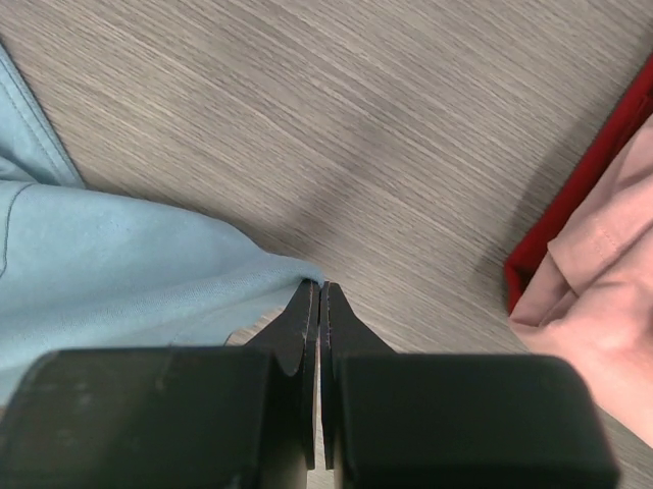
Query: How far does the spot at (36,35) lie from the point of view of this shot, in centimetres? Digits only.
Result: 20
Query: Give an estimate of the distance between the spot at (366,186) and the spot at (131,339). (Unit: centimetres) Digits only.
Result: 16
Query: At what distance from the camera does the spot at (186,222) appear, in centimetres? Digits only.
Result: 22
